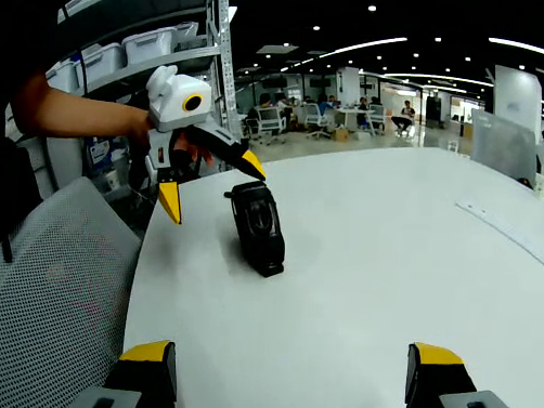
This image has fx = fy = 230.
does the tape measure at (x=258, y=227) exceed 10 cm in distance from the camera Yes
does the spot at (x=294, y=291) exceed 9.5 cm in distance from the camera Yes
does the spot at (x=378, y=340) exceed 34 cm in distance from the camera No
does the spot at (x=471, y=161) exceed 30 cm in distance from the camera Yes
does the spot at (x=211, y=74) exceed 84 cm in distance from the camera Yes
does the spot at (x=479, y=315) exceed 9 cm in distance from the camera Yes
